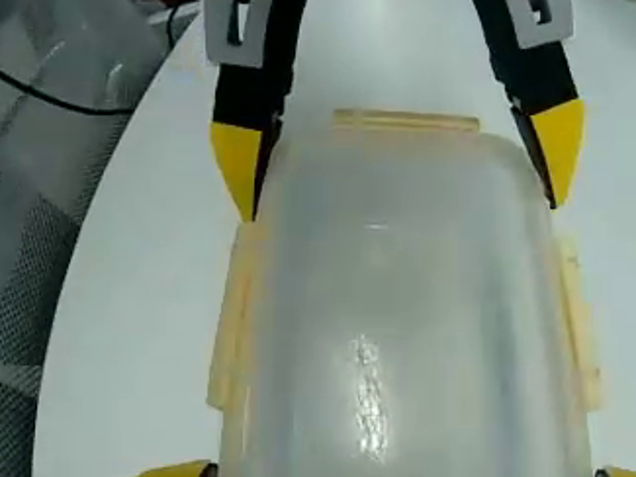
Question: distance camera the spot at (609,434)
[A] 0.295 meters
[B] 0.148 meters
Answer: B

Question: What is the true 3D distance from the spot at (118,75) to the spot at (353,462)?
[A] 0.203 meters
[B] 0.062 meters
[C] 0.112 meters
[D] 0.369 meters
Answer: D

Question: Checking: how far is the spot at (548,171) from my camera right now?
[A] 0.074 meters
[B] 0.134 meters
[C] 0.245 meters
Answer: B

Question: I'm trying to figure out if the spot at (118,75) or the spot at (57,325) is closer to the camera. Which?
[A] the spot at (57,325)
[B] the spot at (118,75)
Answer: A

Question: How far back from the lens is the spot at (353,462)?
[A] 0.181 meters
[B] 0.126 meters
Answer: B

Question: Which is closer to the camera if you compare the spot at (609,73) and the spot at (525,110)?
[A] the spot at (609,73)
[B] the spot at (525,110)
Answer: B

Question: Roughly how far is the spot at (525,110) from the spot at (609,434) in the actual scene?
[A] 0.161 meters
[B] 0.100 meters
Answer: A

